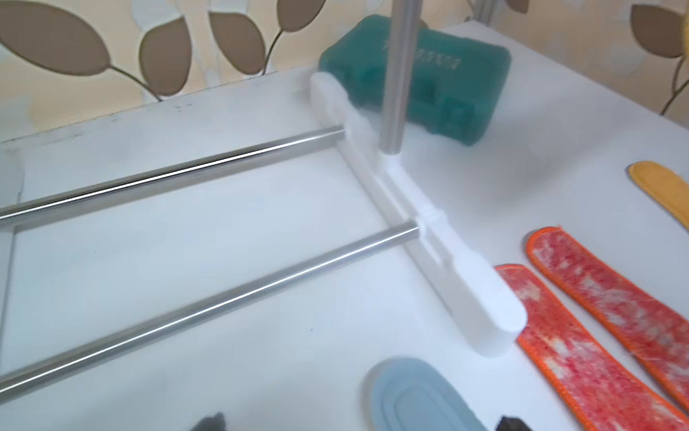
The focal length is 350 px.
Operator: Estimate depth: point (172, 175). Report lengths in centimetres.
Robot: approx. 36.2 centimetres
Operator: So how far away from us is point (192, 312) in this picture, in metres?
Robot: approx. 0.284 metres
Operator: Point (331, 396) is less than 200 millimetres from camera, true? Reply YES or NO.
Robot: NO
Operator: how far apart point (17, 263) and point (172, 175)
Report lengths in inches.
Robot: approx. 5.9 inches
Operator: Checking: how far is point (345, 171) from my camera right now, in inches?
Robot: approx. 16.4 inches
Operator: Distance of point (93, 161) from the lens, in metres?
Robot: approx. 0.422 metres
